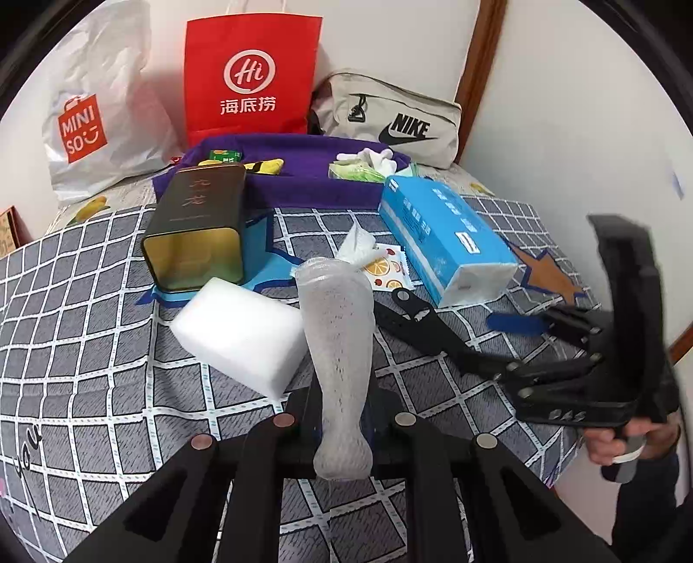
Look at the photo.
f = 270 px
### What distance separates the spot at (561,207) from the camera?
It's 44.7 cm away.

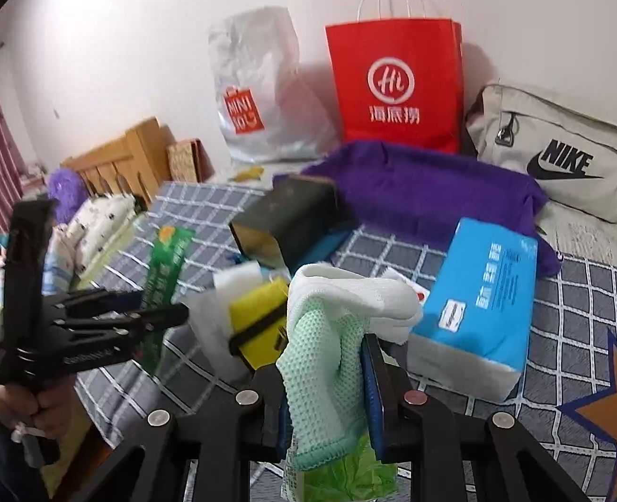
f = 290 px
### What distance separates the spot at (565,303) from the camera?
It's 21.2 cm away.

